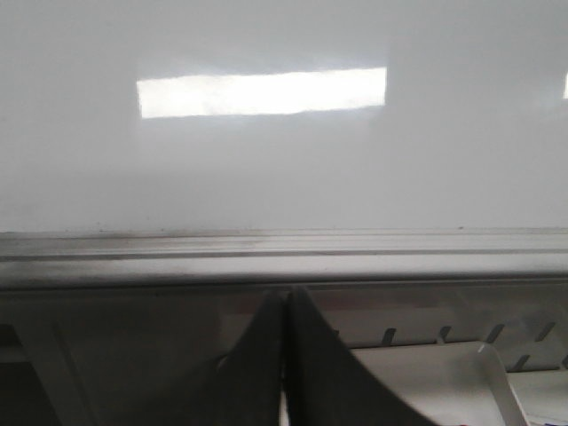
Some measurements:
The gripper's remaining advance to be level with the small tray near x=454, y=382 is 155 mm.
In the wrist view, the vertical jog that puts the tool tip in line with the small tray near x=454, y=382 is 165 mm down.
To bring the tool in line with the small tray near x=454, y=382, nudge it right.
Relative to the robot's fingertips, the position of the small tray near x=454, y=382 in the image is lower.
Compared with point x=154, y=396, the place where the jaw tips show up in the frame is higher.
